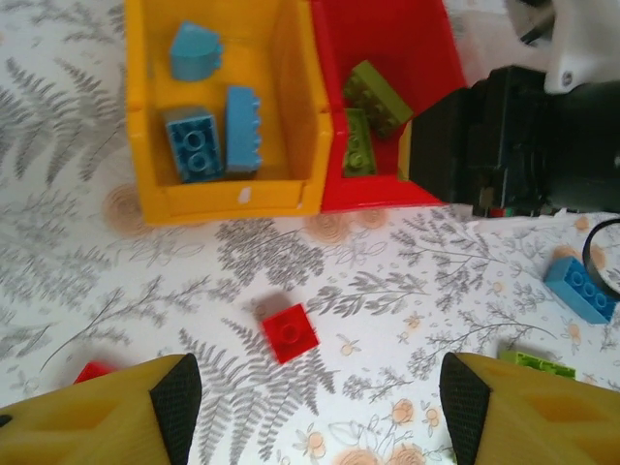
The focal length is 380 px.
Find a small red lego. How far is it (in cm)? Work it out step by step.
Position in the image: (289, 332)
Opposite edges: (279, 312), (299, 355)
Span in the image = sqrt((299 - 279)^2 + (355 - 312)^2) = 47 px
Physical span ≈ 3.2 cm
Depth = focal length * physical span / span in the image = 380 * 3.2 / 47 = 25.9 cm
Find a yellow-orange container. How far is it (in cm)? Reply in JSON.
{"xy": [145, 116], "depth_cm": 21.3}
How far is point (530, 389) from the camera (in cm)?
6.9
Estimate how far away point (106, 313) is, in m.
0.248
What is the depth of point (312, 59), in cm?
25.4
